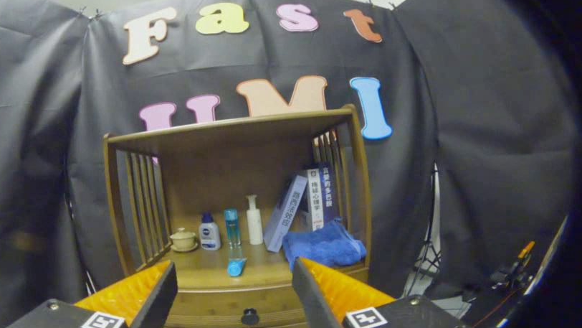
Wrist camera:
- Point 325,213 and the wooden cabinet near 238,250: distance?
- Approx. 11.3 inches.
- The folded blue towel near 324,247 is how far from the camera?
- Approx. 19.3 inches.
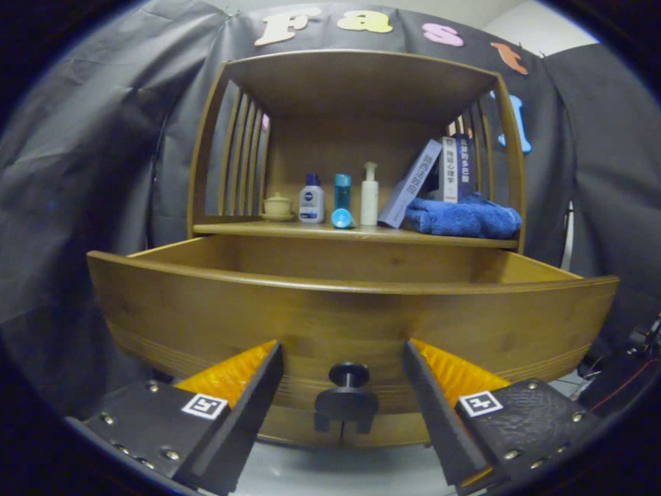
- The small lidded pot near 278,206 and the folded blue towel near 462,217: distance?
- Approx. 16.7 inches.
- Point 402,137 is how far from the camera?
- Approx. 25.1 inches.
